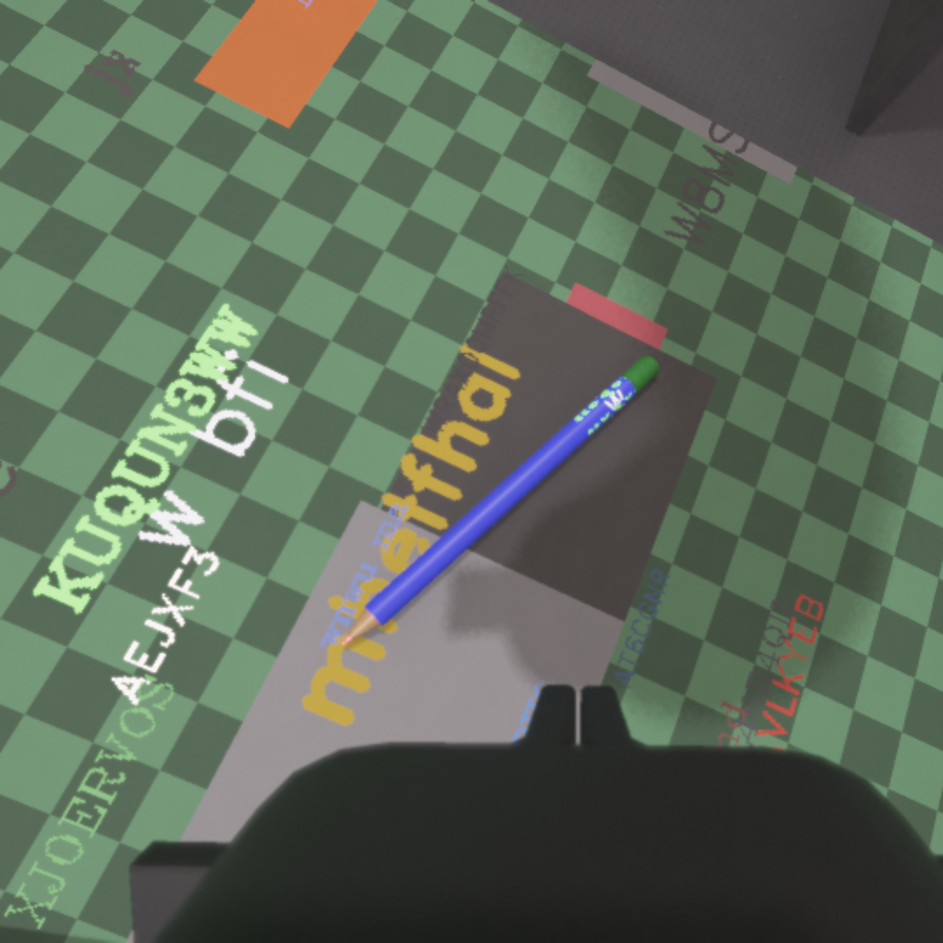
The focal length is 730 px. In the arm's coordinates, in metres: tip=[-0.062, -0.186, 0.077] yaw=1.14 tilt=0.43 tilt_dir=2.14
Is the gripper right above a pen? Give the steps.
Pen: pixel (502, 500)
Going straight down, the gripper lands at: (532, 701)
Offset right in the picture ≈ -0.011 m
Offset up in the picture ≈ 0.054 m
Picture right, in the arm's axes = (cos(yaw), sin(yaw)) = (cos(1.14), sin(1.14)) = (0.418, 0.909)
Picture up, in the arm's axes = (-sin(yaw), cos(yaw)) = (-0.909, 0.418)
Move = offset right · picture right + offset up · picture up = -0.011 · (0.418, 0.909) + 0.054 · (-0.909, 0.418) = (-0.054, 0.013) m
Target = tip + move = (-0.062, -0.186) + (-0.054, 0.013) = (-0.116, -0.173) m
Distance to move = √((-0.054)² + 0.013²) = 0.056 m
Lined up (within 0.02 m)? 0.056 ≥ 0.02, so no
